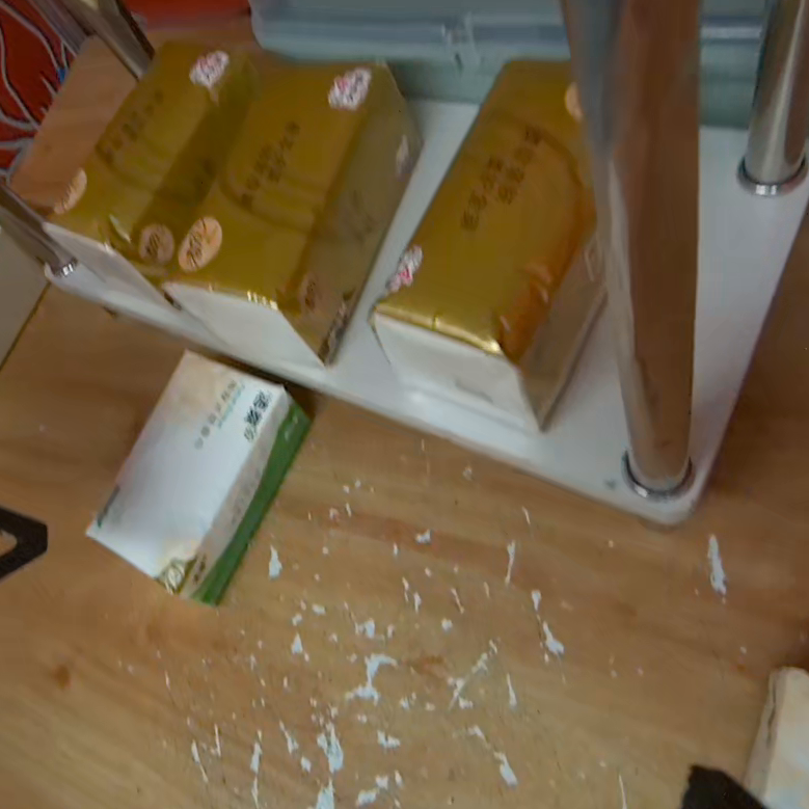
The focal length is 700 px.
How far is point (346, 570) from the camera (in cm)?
43.6
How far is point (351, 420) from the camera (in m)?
0.48
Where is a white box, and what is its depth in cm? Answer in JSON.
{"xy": [208, 463], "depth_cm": 44.5}
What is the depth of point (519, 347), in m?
0.30
